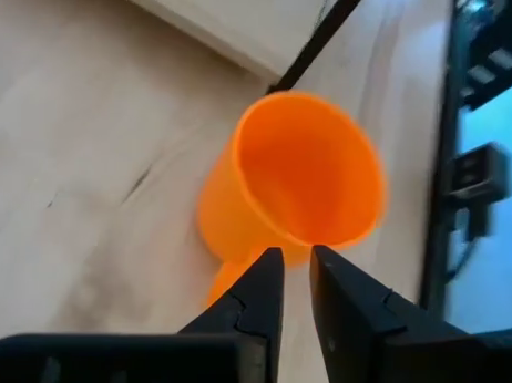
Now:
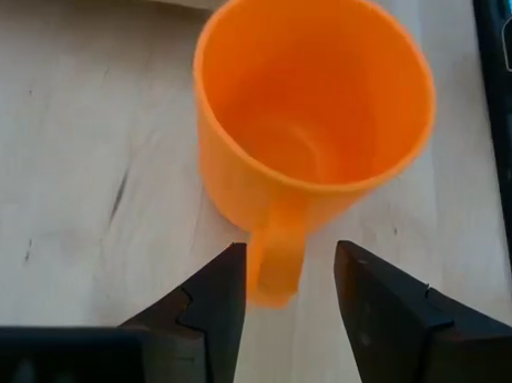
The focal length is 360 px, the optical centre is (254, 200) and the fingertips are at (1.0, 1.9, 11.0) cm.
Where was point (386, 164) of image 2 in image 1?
[340, 238]
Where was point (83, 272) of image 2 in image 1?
[89, 233]
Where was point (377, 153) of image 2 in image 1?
[336, 227]
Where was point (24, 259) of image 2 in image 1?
[45, 207]
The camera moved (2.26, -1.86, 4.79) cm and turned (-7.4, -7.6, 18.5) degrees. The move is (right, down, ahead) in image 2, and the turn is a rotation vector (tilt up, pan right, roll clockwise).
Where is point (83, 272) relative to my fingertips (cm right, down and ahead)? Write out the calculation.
In image 1: (89, 233)
Lens distortion: small
With the camera's turn undone = (89, 233) rotated by (7.4, 7.6, -18.5) degrees = (155, 227)
Parallax in x = 155 - 83 = 72 px
Pixels from centre = 155 - 254 = -99 px
Depth = (focal length * move right - pixels from centre * move ahead) / parallax = (360 * 2.26 - (-99) * 4.79) / 72 = (813.6 - (-474.21)) / 72 = 1287.81 / 72 = 17.9 cm
Right of the camera = (x - centre x) * depth / focal length = (83 - 254) * 17.9 / 360 = -8.5 cm
Down from the camera = (y - centre y) * depth / focal length = (272 - 200) * 17.9 / 360 = 3.6 cm
From the fingertips = (right, down, depth) - fingertips = (-8.5, 3.6, 17.9) - (1.0, 1.9, 11.0) = (-9.5, 1.7, 6.9) cm
Would closing now pinch that exact spot? no
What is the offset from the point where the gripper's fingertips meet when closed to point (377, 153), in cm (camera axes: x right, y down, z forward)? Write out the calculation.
In image 1: (336, 227)
Lens distortion: small
With the camera's turn undone = (336, 227) rotated by (7.4, 7.6, -18.5) degrees = (385, 145)
Parallax in x = 385 - 377 = 8 px, too small to triangulate
Estimated depth ~ 15.4 cm
Right of the camera = (x - centre x) * depth / focal length = (377 - 254) * 15.4 / 360 = 5.3 cm
Down from the camera = (y - centre y) * depth / focal length = (153 - 200) * 15.4 / 360 = -2.0 cm
From the fingertips = (right, down, depth) - fingertips = (5.3, -2.0, 15.4) - (1.0, 1.9, 11.0) = (4.3, -3.9, 4.4) cm
Would closing now pinch that exact spot? no
